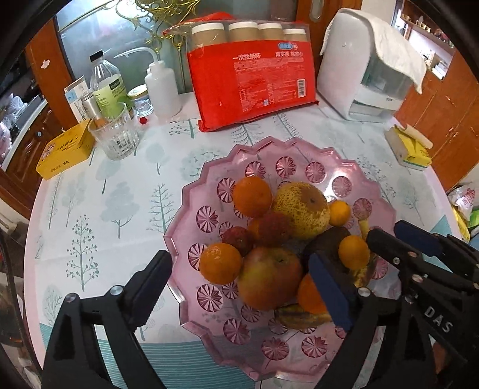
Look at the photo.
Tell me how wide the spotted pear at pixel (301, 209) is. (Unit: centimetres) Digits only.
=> 7.1
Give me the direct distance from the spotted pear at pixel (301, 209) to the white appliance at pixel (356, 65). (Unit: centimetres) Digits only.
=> 35.3
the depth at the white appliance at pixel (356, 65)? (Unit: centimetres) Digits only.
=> 24.5
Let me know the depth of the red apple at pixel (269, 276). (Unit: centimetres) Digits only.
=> 15.2
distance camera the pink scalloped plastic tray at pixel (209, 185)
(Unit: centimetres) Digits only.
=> 20.3
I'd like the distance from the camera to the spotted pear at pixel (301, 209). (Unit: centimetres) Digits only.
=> 18.6
